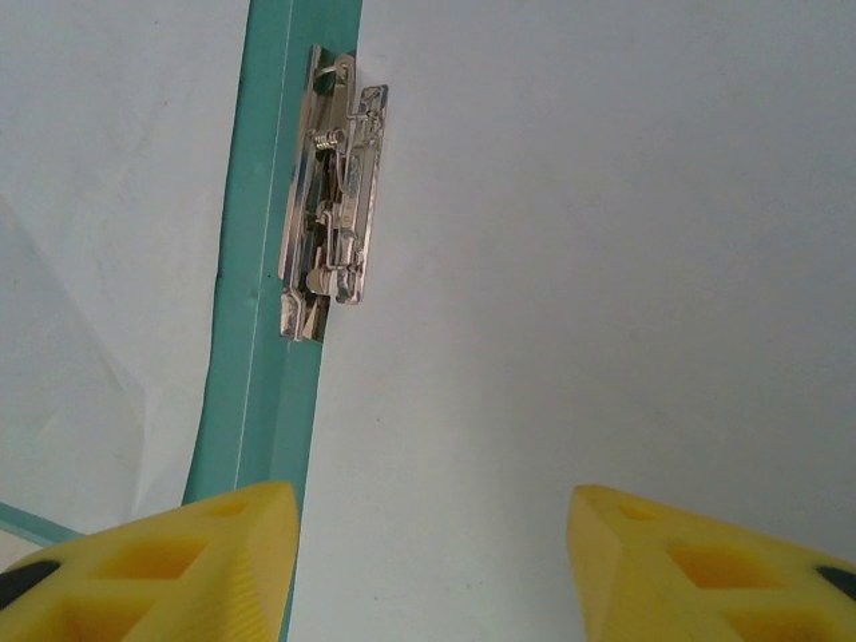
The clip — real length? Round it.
My estimate is 0.10 m.

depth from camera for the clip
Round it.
That's 0.18 m.

